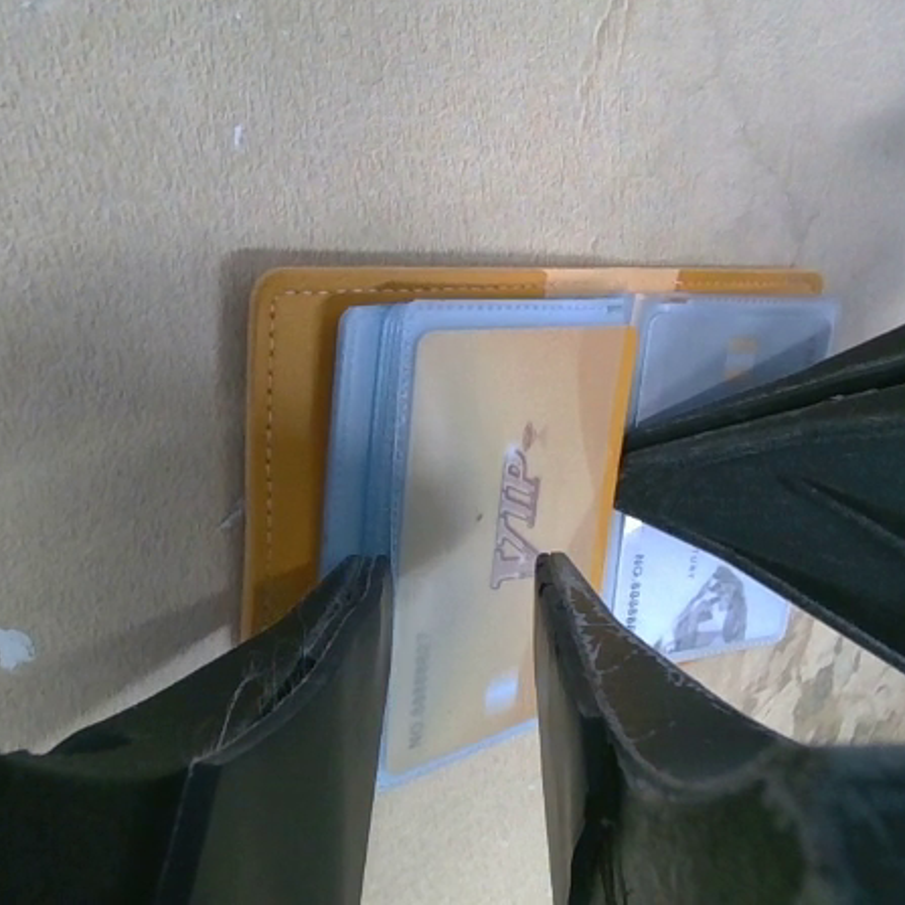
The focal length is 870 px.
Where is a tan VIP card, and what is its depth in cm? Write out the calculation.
Location: (521, 389)
Endpoints: (474, 746), (526, 330)
Size in pixels = √((526 − 474)² + (746 − 330)²) = 419 px
Real size ≈ 8.5 cm
Distance from the camera = focal length × real size ÷ size in pixels = 870 × 8.5 ÷ 419 = 17.6 cm
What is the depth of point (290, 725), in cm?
7.6
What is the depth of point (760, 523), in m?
0.178
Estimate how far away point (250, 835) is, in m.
0.064
